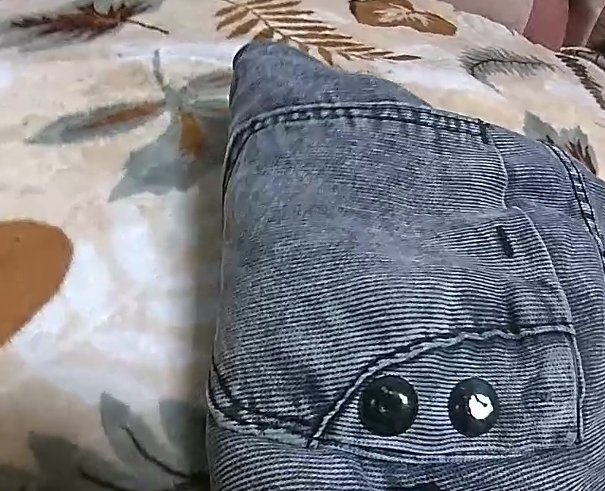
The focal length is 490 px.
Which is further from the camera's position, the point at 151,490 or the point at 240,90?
the point at 240,90

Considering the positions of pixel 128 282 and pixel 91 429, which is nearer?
pixel 91 429

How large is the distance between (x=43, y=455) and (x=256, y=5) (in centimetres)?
41.7

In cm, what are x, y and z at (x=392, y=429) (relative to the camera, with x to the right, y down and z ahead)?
(2.3, 4.2, 10.9)

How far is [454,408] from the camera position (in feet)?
0.37

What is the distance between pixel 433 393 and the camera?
11.3 centimetres

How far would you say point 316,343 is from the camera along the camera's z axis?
117 mm

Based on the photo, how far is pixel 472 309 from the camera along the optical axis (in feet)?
0.41

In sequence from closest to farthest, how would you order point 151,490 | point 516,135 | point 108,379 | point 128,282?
point 151,490
point 108,379
point 128,282
point 516,135

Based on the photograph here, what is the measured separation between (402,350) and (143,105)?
0.20m

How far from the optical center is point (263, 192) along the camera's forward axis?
0.14 metres

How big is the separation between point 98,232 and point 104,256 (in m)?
0.01

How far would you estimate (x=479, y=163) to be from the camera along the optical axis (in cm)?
16.5

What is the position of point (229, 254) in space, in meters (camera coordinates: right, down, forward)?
(-0.021, 0.003, 0.141)

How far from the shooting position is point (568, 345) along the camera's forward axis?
125 millimetres

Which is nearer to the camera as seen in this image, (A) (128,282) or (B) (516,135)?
(A) (128,282)

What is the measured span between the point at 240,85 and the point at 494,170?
10.1cm

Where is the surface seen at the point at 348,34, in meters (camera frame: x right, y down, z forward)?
(0.049, -0.186, 0.402)

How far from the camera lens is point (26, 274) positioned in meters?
0.16

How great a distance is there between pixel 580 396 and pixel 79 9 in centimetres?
43.3

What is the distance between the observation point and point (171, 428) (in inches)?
5.09

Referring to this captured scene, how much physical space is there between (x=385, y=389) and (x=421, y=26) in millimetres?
472

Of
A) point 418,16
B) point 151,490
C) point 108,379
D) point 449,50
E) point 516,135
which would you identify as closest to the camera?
point 151,490
